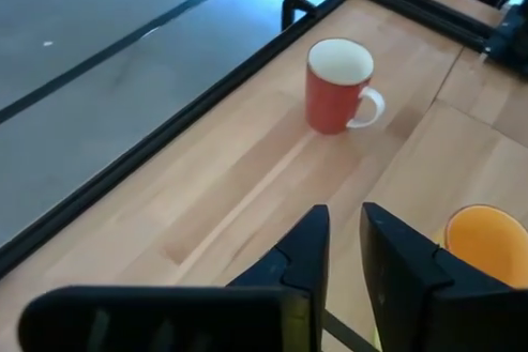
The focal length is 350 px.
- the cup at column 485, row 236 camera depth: 13.1 inches
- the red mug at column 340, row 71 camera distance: 18.1 inches
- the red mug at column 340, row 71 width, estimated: 3.7 inches
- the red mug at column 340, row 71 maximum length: 5.4 inches
